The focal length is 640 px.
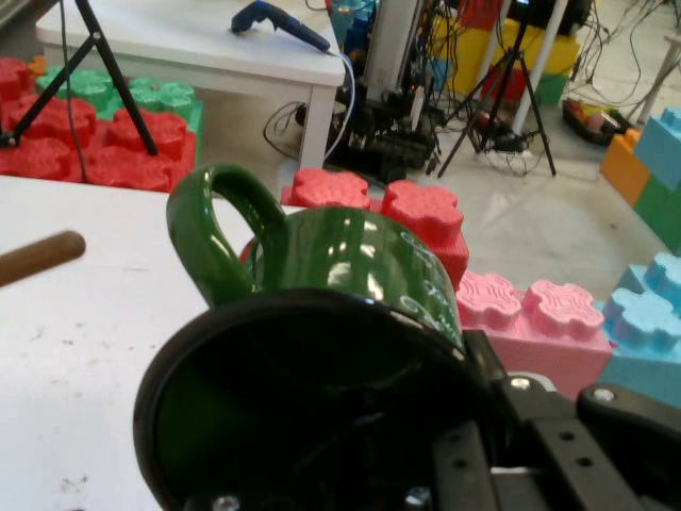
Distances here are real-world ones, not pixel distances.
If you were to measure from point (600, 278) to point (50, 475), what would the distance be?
1859 millimetres

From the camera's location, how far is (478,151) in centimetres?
254.7

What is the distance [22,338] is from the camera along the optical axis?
0.574m

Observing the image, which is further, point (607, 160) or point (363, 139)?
point (607, 160)

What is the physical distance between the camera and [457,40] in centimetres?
300.1

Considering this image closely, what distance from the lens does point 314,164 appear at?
1.485 m

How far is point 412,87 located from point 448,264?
1.395m

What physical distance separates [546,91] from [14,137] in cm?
289.3

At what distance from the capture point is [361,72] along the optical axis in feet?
7.895

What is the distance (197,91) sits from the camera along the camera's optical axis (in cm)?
273.6

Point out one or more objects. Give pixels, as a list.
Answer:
- green mug [350, 266]

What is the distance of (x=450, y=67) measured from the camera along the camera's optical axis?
10.424 ft

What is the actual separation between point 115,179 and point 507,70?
1.806 meters

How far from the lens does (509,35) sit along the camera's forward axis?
3.123 m

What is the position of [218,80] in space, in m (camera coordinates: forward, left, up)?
(1.309, 0.247, 0.354)

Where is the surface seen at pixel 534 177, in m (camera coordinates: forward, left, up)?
(2.578, -0.773, 0.311)

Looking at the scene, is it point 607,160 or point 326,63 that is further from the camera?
point 607,160

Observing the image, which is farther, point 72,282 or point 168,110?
point 168,110
